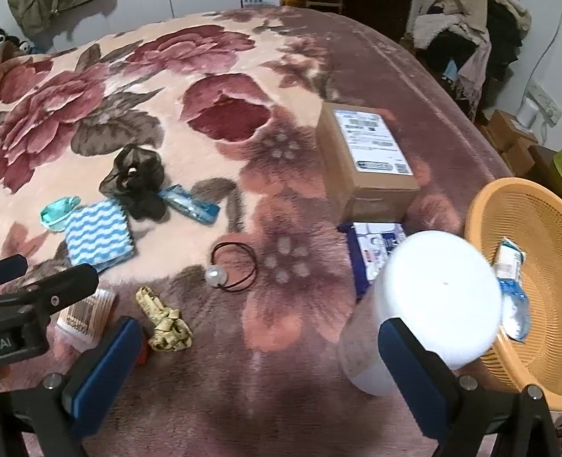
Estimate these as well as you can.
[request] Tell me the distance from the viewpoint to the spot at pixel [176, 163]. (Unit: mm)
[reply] about 390 millimetres
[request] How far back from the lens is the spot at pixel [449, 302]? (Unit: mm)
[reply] about 148 millimetres
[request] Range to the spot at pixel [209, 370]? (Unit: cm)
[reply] about 25.1 centimetres
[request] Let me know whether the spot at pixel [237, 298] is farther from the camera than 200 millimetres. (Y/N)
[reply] Y
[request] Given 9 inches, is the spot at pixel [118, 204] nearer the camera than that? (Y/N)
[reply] N
